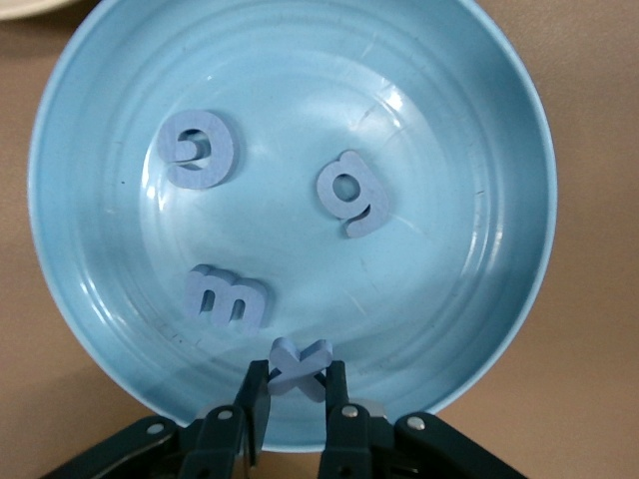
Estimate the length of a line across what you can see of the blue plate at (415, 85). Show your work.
Real span ≈ 20.0 cm
Opposite edges: (30, 212), (554, 212)
Apparent span = 554 − 30 = 524 px
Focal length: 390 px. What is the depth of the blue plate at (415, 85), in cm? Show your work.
Distance from the camera = focal length × real span ÷ apparent span = 390 × 20.0 ÷ 524 = 14.9 cm
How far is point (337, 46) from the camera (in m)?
0.151
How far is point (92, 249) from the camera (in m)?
0.166
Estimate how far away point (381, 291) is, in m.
0.175
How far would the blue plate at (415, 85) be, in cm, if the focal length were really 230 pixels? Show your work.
Distance from the camera = focal length × real span ÷ apparent span = 230 × 20.0 ÷ 524 = 8.8 cm
